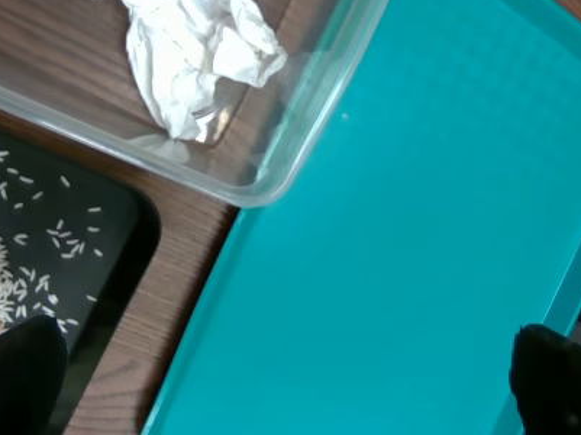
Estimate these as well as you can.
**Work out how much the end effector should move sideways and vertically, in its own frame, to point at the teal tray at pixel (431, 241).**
The sideways and vertical offset from the gripper's axis to the teal tray at pixel (431, 241) is 10 centimetres to the right and 12 centimetres down.

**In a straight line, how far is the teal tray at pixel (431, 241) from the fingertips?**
The Euclidean distance from the gripper fingertips to the teal tray is 27 centimetres.

